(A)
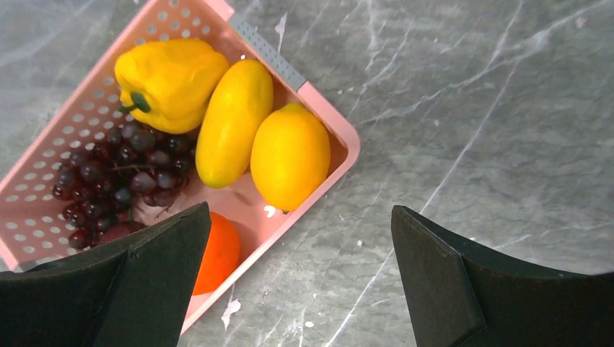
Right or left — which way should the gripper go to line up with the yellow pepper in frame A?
Left
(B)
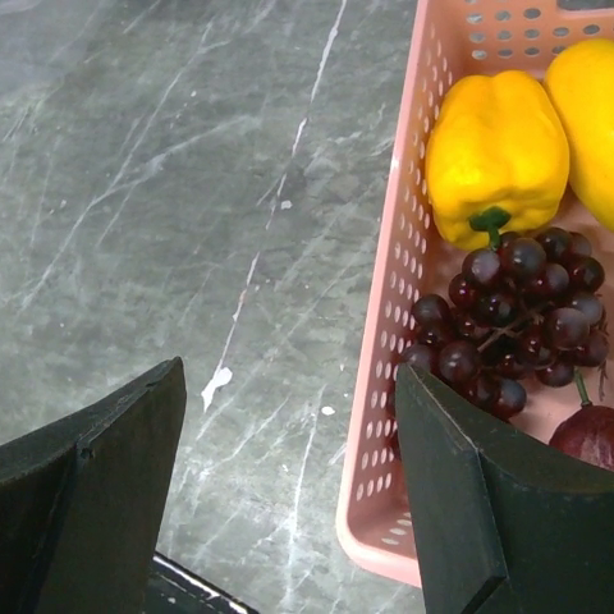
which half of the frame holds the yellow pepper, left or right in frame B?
Right
